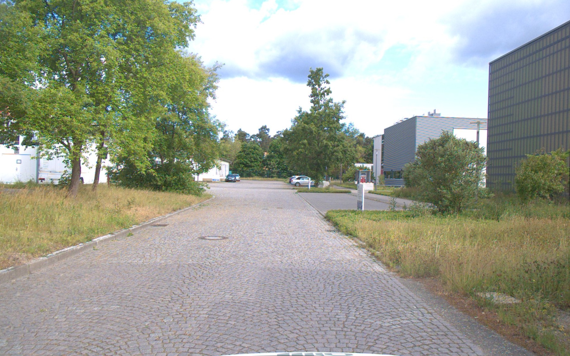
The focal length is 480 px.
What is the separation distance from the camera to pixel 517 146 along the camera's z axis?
3345 centimetres

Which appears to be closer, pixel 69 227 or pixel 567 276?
pixel 567 276

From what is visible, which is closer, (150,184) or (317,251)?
(317,251)

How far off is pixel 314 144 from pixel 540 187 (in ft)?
129

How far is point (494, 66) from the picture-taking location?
37.5 m

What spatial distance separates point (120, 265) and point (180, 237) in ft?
12.7

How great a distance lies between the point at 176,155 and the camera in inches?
1062

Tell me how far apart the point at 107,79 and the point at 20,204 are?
453 inches

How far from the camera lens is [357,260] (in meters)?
9.25

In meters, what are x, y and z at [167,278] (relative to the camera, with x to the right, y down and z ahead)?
(-1.84, 1.48, 7.22)

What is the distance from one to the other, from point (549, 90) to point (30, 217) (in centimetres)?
2953

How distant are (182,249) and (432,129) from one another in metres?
52.2

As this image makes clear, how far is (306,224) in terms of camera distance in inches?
664

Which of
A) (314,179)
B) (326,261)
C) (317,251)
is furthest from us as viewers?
(314,179)

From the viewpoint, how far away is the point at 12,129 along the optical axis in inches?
670

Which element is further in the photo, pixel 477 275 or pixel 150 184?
pixel 150 184

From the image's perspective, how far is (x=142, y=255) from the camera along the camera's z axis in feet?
30.9

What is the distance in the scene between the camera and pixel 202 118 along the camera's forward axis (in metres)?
27.7

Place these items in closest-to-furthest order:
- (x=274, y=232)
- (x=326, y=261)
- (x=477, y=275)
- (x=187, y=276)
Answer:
(x=477, y=275) < (x=187, y=276) < (x=326, y=261) < (x=274, y=232)

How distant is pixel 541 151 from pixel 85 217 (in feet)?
45.1

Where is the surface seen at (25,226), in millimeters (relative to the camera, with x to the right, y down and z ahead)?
(-5830, 1076, 10568)

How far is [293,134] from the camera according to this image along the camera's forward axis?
55920mm

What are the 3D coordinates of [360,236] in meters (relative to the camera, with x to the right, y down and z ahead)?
(1.89, 1.57, 12.77)
